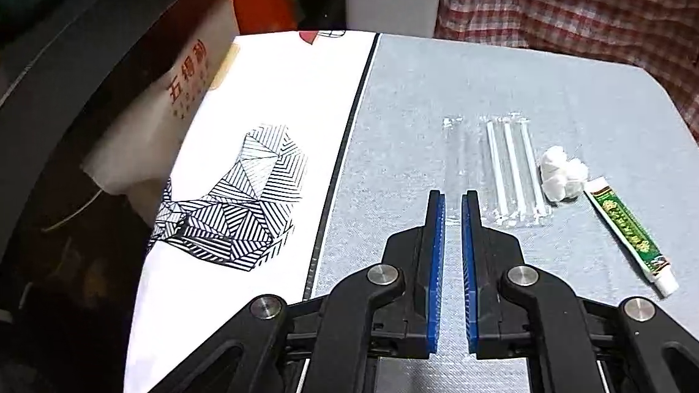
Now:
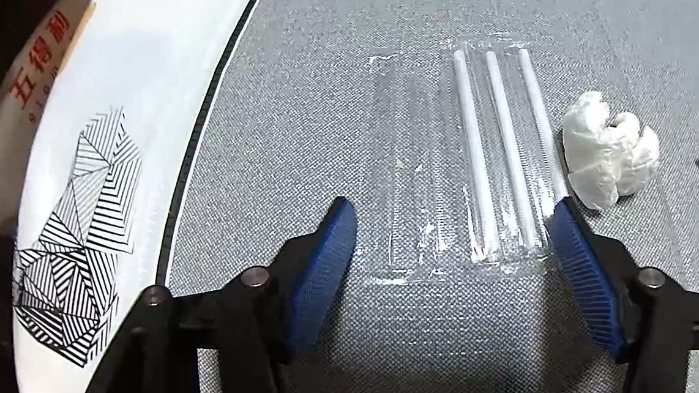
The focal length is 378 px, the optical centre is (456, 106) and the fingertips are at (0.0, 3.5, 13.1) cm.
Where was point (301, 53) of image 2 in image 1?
[402, 111]
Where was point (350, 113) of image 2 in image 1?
[433, 146]
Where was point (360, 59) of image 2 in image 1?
[437, 119]
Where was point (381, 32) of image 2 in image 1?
[447, 105]
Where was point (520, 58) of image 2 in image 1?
[522, 128]
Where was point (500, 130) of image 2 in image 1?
[510, 162]
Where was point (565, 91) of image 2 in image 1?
[544, 146]
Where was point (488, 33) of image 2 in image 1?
[507, 112]
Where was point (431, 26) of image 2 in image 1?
[476, 104]
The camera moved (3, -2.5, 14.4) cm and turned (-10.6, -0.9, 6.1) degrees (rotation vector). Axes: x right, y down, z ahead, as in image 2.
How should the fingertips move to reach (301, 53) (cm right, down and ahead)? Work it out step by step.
In image 1: (402, 111)
Lens distortion: too large to triangulate
Estimated depth ~ 16.4 cm
Right of the camera ~ -7.2 cm
Down from the camera ~ -2.5 cm
From the fingertips = (right, down, depth) - fingertips = (-7.2, -2.5, 16.4) - (0.0, 3.5, 13.1) = (-7.2, -6.0, 3.3) cm
Would the fingertips close on that exact spot? no
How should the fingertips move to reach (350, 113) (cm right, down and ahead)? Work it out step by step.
In image 1: (433, 146)
Lens distortion: small
Without the rotation = (433, 146) rotated by (10.6, 0.9, -6.1) degrees = (440, 78)
Parallax in x = 440 - 350 = 90 px
Pixels from centre = 440 - 456 = -16 px
Depth = (focal length * move right - pixels from centre * move ahead) / parallax = (378 * 3 - (-16) * 14.4) / 90 = (1134 - (-230.4)) / 90 = 1364.4 / 90 = 15.2 cm
Right of the camera ~ -4.4 cm
Down from the camera ~ 0.3 cm
From the fingertips = (right, down, depth) - fingertips = (-4.4, 0.3, 15.2) - (0.0, 3.5, 13.1) = (-4.4, -3.2, 2.1) cm
Would the fingertips close on that exact spot? no
